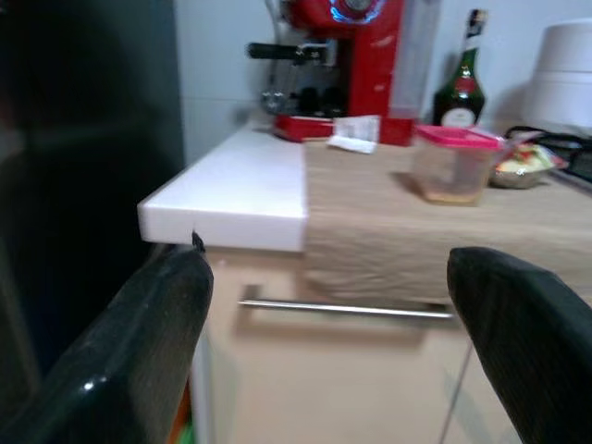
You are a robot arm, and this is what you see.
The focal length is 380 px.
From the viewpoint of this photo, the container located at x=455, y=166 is 0.358 m away.
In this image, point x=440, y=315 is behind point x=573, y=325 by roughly 0.285 m.
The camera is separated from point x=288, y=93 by 0.645 m.
